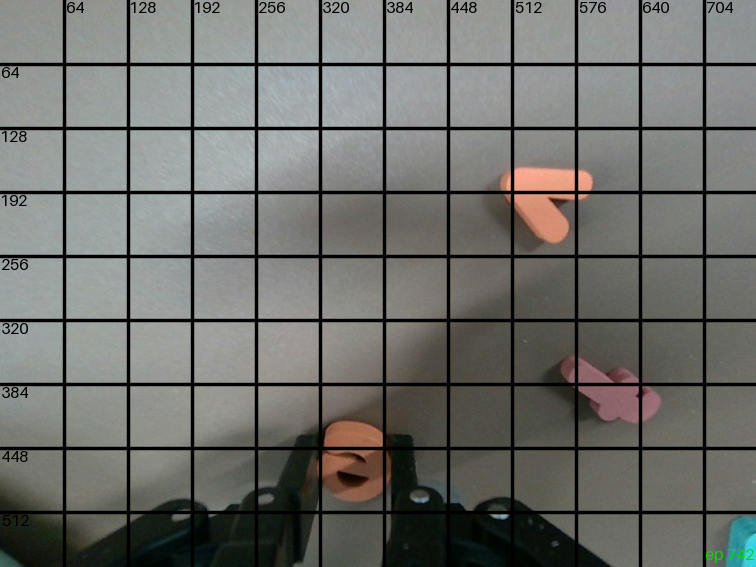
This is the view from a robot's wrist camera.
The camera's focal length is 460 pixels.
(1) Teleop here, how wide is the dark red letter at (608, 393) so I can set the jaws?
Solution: 1.7 centimeters
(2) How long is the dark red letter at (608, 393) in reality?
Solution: 3.4 centimeters
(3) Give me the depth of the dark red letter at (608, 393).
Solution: 15.0 centimeters
